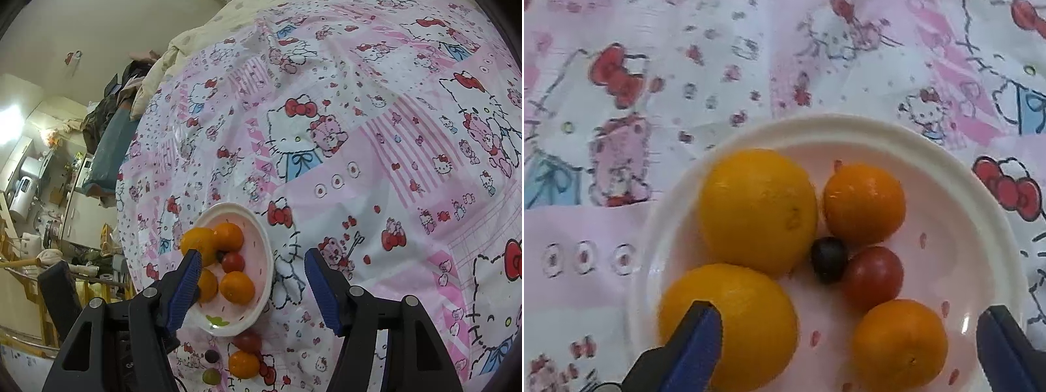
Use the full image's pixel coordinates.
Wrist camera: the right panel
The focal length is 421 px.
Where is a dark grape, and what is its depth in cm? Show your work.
Location: (829, 259)
Edges: (818, 281), (836, 238)
Apparent size = sqrt((836 - 818)^2 + (281 - 238)^2) = 47 px
Physical size ≈ 2.4 cm
Distance from the camera = focal length * physical size / apparent size = 421 * 2.4 / 47 = 21.5 cm
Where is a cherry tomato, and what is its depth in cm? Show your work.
Location: (874, 276)
Edges: (842, 291), (900, 262)
Apparent size = sqrt((900 - 842)^2 + (291 - 262)^2) = 65 px
Physical size ≈ 3.2 cm
Distance from the camera = focal length * physical size / apparent size = 421 * 3.2 / 65 = 20.7 cm
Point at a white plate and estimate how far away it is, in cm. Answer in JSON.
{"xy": [965, 223], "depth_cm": 22.1}
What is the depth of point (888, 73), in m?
0.267
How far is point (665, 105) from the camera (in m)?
0.241
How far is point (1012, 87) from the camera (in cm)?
26.6
